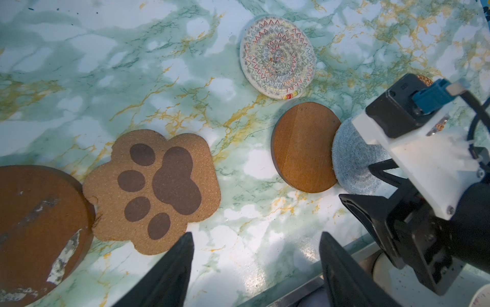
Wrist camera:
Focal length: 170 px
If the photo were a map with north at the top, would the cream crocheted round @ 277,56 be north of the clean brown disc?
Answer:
Yes.
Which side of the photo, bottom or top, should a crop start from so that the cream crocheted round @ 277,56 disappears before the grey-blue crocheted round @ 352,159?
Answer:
Top.
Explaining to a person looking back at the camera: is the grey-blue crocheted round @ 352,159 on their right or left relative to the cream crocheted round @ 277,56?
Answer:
Left.
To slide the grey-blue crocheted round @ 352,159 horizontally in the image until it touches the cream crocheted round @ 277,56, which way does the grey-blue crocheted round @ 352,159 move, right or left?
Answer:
Left.
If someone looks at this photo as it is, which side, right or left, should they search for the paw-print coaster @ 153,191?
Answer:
Left.
